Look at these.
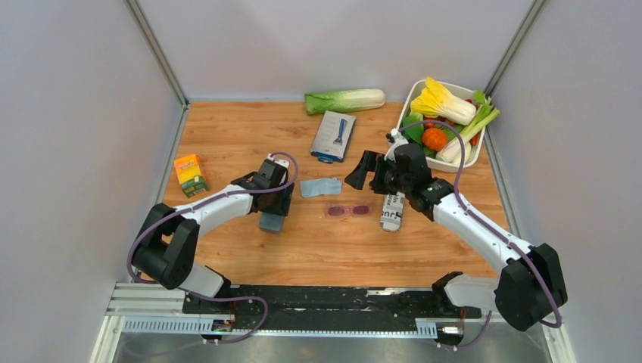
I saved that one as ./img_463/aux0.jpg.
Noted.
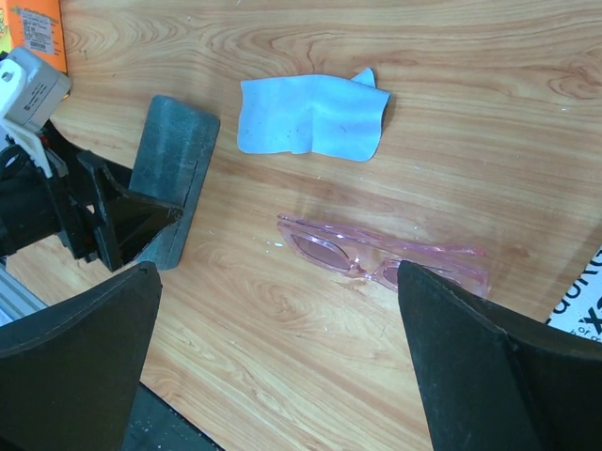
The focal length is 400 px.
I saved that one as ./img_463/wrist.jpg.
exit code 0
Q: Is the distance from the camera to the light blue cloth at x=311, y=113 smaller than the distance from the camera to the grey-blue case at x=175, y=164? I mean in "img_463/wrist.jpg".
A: Yes
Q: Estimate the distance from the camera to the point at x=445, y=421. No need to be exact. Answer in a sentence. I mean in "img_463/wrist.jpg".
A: The camera is separated from the point at x=445, y=421 by 0.11 m.
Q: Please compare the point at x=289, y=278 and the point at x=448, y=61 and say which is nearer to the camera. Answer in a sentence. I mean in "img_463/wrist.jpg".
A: Measured from the camera, the closer of the point at x=289, y=278 and the point at x=448, y=61 is the point at x=448, y=61.
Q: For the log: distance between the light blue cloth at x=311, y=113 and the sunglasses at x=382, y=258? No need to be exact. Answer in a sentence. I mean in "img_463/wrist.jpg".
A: A straight line from the light blue cloth at x=311, y=113 to the sunglasses at x=382, y=258 would be 0.12 m long.
